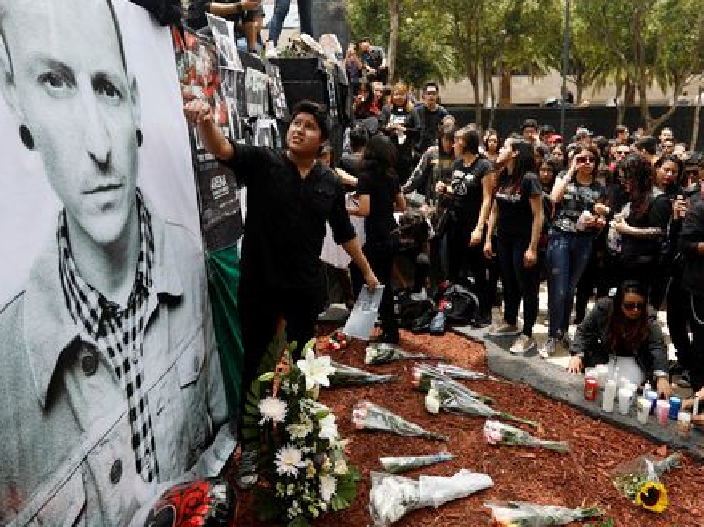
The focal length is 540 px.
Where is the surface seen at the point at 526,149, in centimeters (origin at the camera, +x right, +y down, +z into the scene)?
(170, -111, 497)

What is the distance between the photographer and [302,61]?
22.5 ft

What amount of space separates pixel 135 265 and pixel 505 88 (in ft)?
133

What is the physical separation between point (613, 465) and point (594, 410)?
1.93ft

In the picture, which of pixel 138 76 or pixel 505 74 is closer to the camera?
pixel 138 76

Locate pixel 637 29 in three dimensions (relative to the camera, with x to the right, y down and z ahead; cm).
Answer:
(1268, -1040, 2182)

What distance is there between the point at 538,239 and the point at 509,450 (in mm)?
2124

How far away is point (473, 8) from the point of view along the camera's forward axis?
25.1 metres

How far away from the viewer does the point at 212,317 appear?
12.0 ft

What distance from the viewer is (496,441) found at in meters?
3.61

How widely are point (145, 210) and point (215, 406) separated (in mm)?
1474

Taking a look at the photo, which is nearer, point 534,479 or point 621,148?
point 534,479

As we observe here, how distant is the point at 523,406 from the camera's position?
4.12 metres

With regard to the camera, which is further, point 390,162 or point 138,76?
point 390,162

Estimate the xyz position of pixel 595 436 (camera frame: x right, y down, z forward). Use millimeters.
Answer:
(1739, 1226, 3719)

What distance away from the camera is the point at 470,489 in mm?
3178

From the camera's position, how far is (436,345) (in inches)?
208

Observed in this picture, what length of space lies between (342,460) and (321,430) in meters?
0.26

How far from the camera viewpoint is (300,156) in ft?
10.7

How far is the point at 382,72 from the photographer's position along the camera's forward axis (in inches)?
455

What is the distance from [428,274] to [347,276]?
1.06m

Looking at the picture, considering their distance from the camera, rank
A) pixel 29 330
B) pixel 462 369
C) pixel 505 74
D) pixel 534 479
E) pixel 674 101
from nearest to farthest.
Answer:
pixel 29 330 < pixel 534 479 < pixel 462 369 < pixel 674 101 < pixel 505 74

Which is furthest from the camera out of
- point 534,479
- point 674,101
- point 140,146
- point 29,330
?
point 674,101
